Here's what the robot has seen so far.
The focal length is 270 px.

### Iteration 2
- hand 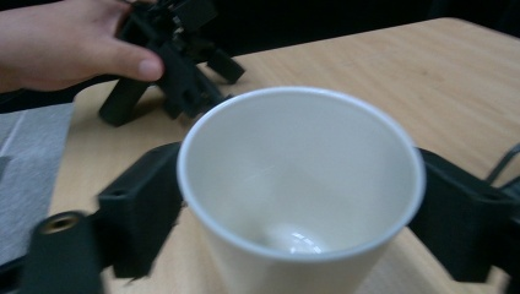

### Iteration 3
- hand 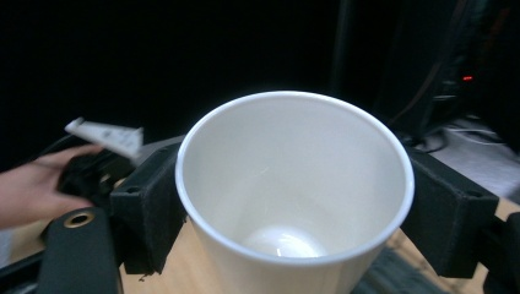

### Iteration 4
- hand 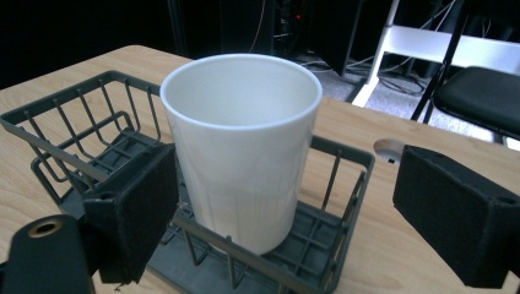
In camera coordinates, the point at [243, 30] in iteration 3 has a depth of 94.6 centimetres.
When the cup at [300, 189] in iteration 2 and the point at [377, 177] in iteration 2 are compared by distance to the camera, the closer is the point at [377, 177] in iteration 2.
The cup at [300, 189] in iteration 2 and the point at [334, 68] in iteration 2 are 25.5 centimetres apart.
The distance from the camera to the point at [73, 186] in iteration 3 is 28.0 centimetres.
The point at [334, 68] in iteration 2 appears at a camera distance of 33.9 centimetres.
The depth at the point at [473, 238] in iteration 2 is 6.5 centimetres.
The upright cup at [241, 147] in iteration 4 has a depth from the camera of 10.1 centimetres.
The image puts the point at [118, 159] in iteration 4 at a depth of 24.9 centimetres.
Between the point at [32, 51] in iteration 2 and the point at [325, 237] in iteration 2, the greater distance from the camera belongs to the point at [32, 51] in iteration 2.
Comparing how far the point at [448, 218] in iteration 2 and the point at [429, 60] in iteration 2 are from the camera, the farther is the point at [429, 60] in iteration 2.
